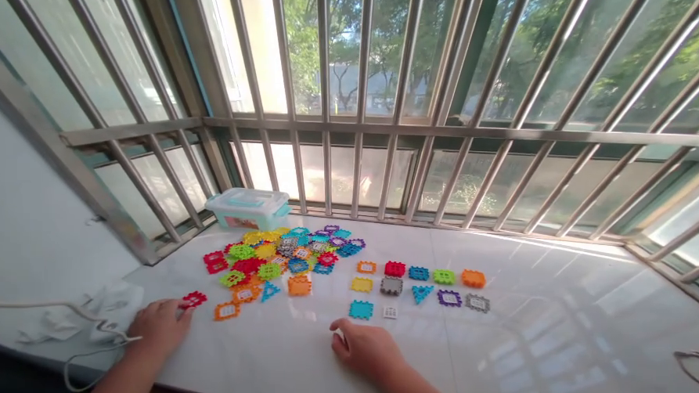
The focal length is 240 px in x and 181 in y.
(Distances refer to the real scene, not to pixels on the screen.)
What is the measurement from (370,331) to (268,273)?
337mm

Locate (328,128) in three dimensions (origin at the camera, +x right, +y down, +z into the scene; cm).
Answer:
(-6.4, -25.6, 73.3)

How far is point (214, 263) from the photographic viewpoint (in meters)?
0.652

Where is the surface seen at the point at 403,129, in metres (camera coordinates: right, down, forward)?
(0.147, -0.237, 0.698)

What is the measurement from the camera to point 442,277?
24.23 inches

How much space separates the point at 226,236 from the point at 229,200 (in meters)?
0.164

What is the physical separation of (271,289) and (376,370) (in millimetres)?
325

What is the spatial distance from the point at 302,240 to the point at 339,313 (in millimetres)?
323

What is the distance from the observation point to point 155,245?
0.710 m

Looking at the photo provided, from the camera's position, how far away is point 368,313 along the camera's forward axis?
0.506 meters

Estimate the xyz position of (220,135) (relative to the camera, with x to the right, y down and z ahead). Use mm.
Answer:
(-454, -278, 878)

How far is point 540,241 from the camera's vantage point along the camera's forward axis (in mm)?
850

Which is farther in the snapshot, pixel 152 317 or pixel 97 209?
pixel 97 209

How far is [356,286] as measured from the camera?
58.1 centimetres

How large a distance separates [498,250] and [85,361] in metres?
1.166

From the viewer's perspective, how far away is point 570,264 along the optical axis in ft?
2.867

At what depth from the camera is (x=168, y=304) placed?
47.3 cm

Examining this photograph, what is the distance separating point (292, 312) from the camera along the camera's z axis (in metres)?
0.496

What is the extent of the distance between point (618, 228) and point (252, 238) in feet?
4.144
